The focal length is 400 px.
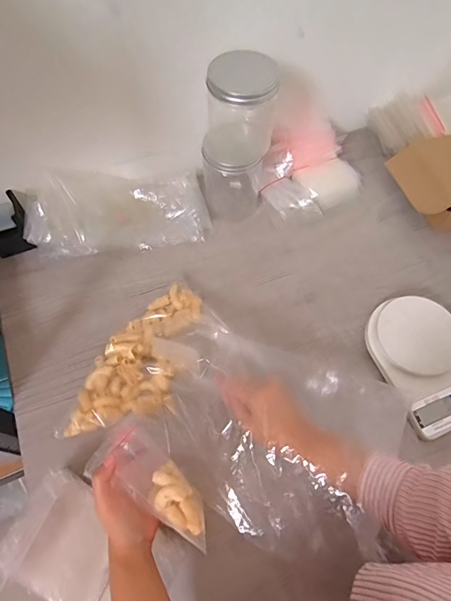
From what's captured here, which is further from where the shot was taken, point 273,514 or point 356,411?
point 356,411

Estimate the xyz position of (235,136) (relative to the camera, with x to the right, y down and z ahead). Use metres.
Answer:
(0.015, -0.247, 0.595)

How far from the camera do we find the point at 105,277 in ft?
2.04

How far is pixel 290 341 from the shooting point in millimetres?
578

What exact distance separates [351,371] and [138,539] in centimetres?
33.1

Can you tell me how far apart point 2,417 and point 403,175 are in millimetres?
742

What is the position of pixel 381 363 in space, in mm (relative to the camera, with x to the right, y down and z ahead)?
(214, 87, 543)

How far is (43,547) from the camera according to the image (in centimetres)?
42.6

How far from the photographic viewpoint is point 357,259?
2.105 ft

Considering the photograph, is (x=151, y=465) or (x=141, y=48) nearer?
(x=151, y=465)

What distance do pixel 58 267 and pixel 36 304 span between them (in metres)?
0.07

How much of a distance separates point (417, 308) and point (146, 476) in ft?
1.38

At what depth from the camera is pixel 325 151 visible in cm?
70.4

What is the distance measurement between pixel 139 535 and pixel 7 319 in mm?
370

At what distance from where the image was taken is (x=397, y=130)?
2.411 feet

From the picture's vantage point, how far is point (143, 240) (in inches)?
25.31

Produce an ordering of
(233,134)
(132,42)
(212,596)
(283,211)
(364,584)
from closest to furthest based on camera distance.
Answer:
(364,584) < (212,596) < (132,42) < (233,134) < (283,211)

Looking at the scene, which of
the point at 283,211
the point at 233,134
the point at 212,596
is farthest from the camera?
the point at 283,211

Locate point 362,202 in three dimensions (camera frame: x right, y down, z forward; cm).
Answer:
(23.6, -17.0, 68.4)

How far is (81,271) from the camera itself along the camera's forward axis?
24.53 inches

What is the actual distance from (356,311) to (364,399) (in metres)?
0.14

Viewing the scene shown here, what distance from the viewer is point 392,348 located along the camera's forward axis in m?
0.54

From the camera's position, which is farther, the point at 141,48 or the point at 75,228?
the point at 75,228
